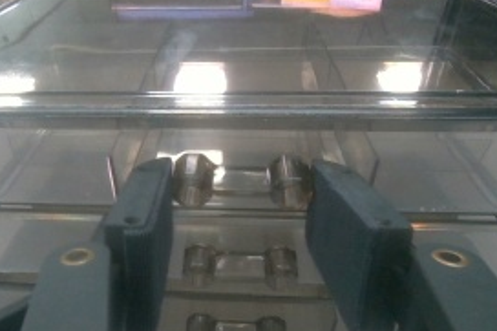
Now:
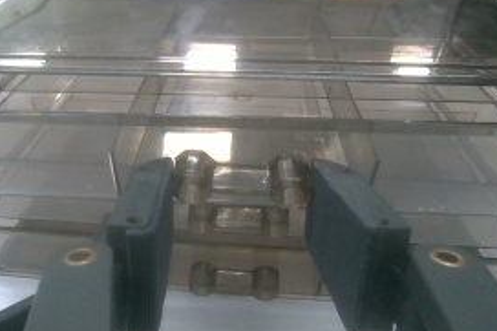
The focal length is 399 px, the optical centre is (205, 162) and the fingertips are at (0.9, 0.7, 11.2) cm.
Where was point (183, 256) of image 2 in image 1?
[178, 308]
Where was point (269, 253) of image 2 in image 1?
[274, 303]
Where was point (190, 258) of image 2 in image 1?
[187, 310]
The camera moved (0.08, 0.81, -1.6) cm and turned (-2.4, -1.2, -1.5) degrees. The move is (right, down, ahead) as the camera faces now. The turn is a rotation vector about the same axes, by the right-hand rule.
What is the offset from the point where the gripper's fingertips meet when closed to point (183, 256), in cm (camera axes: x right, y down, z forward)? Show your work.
Same point in image 1: (178, 308)
Lens distortion: small
Corrected for the turn = (178, 308) rotated by (2.4, 1.2, 1.5) degrees = (183, 289)
Shift in y = 289 - 256 = 33 px
Pixels from centre = 289 - 162 = 127 px
Depth = (focal length * move down - pixels from centre * move ahead) / shift = (399 * 0.81 - 127 * (-1.6)) / 33 = (323.19 - (-203.2)) / 33 = 526.39 / 33 = 16.0 cm
Right of the camera = (x - centre x) * depth / focal length = (183 - 205) * 16.0 / 399 = -0.9 cm
Down from the camera = (y - centre y) * depth / focal length = (256 - 162) * 16.0 / 399 = 3.8 cm
From the fingertips = (right, down, depth) - fingertips = (-0.9, 3.8, 16.0) - (0.9, 0.7, 11.2) = (-1.8, 3.1, 4.8) cm
Between the fingers? no
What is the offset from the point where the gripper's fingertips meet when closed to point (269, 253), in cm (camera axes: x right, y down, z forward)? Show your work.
Same point in image 1: (274, 303)
Lens distortion: small
Corrected for the turn = (274, 303) rotated by (2.4, 1.2, 1.5) degrees = (278, 287)
Shift in y = 287 - 253 = 34 px
Pixels from centre = 287 - 162 = 125 px
Depth = (focal length * move down - pixels from centre * move ahead) / shift = (399 * 0.81 - 125 * (-1.6)) / 34 = (323.19 - (-200)) / 34 = 523.19 / 34 = 15.4 cm
Right of the camera = (x - centre x) * depth / focal length = (269 - 205) * 15.4 / 399 = 2.5 cm
Down from the camera = (y - centre y) * depth / focal length = (253 - 162) * 15.4 / 399 = 3.5 cm
From the fingertips = (right, down, depth) - fingertips = (2.5, 3.5, 15.4) - (0.9, 0.7, 11.2) = (1.6, 2.8, 4.2) cm
Between the fingers? no
